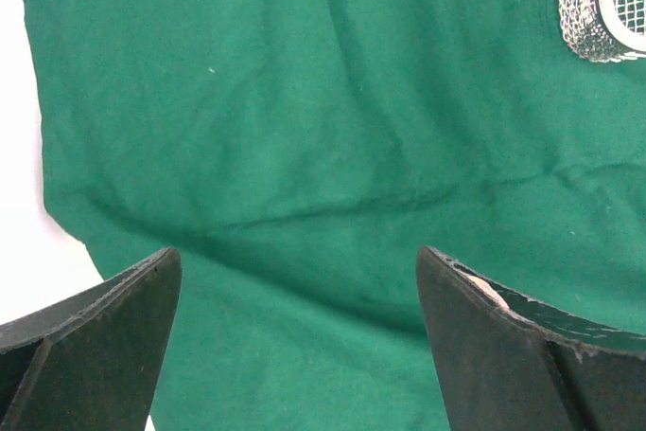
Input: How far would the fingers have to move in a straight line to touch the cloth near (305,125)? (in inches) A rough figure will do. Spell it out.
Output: Seven inches.
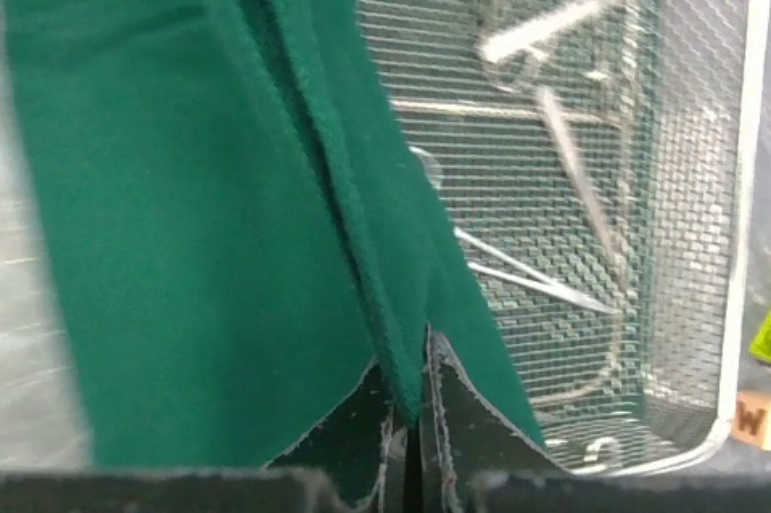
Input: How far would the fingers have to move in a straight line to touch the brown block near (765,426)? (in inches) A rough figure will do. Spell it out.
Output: Fourteen inches.
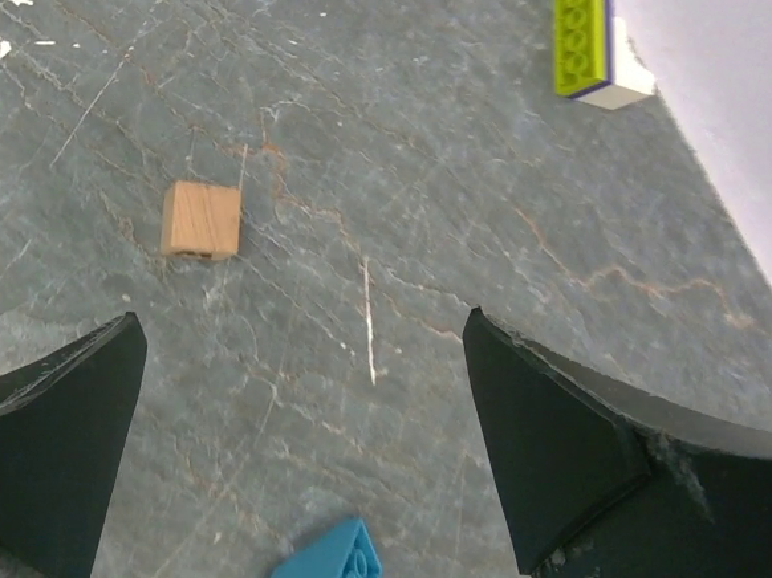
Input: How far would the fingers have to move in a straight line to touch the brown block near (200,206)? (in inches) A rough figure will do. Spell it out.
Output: Five inches.
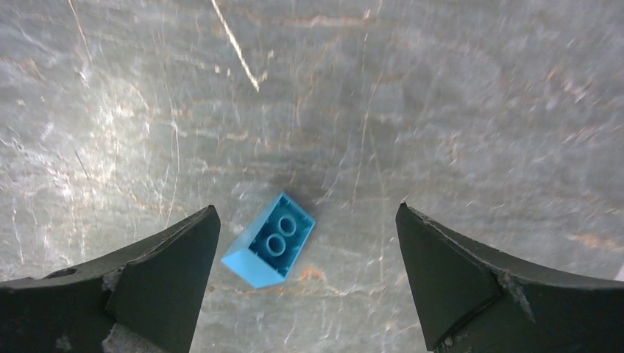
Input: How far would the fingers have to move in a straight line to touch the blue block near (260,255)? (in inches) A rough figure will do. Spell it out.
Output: Two inches.
